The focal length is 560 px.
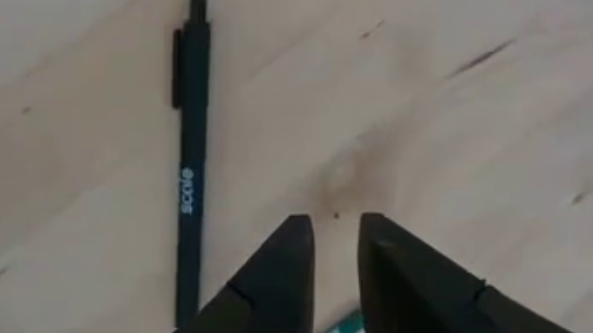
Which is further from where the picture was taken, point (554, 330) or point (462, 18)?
point (462, 18)

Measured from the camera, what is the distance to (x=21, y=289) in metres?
0.221

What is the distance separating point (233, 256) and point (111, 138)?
7.1cm

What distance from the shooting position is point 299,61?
22.1cm

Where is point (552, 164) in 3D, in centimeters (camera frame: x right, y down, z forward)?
(11.9, -0.1, 26.3)

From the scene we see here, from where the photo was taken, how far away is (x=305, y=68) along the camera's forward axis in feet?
0.730

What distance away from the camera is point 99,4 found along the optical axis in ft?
0.648

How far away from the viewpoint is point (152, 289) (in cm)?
23.4

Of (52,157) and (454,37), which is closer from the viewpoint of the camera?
(52,157)

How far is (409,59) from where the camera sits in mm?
231

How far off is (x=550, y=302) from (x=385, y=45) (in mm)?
161

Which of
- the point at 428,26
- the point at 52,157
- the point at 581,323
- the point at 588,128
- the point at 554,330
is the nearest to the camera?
the point at 554,330

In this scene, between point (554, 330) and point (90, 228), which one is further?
point (90, 228)

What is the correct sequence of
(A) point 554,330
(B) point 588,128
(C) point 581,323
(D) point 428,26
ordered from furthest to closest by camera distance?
(C) point 581,323 → (B) point 588,128 → (D) point 428,26 → (A) point 554,330

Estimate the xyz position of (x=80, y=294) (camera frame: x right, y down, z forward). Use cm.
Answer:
(-8.9, 5.2, 22.7)

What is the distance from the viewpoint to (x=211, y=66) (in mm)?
213

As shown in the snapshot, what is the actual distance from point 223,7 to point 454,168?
0.402ft

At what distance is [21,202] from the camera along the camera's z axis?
211 mm

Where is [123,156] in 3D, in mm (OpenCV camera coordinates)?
(-68, -4, 215)

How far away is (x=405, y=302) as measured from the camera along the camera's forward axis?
75 millimetres

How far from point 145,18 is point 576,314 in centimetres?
25.6

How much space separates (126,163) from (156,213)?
24mm

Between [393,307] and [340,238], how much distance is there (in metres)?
0.169
